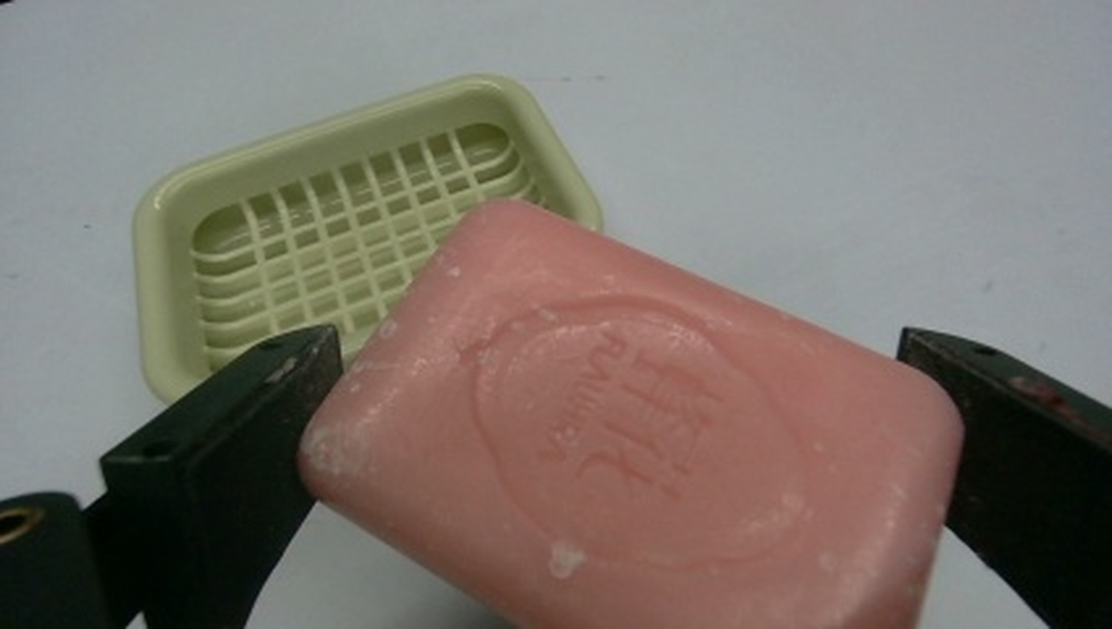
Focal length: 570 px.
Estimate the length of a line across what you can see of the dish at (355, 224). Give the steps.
Physical size: about 12.0 cm
Edge pixels: (137, 301), (571, 162)
Size in the image = sqrt((571 - 137)^2 + (301 - 162)^2) = 456 px
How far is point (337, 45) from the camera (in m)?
0.24
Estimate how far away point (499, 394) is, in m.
0.07
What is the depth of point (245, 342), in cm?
15.5
